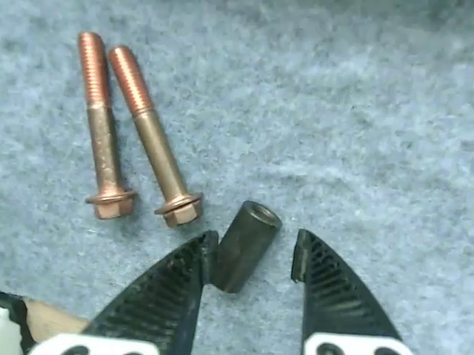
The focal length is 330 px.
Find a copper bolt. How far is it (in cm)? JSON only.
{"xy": [112, 203], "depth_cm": 13.4}
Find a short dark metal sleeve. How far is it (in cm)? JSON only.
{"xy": [254, 228], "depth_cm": 12.4}
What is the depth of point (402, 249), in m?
0.13
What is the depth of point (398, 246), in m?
0.13
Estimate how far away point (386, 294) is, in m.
0.14
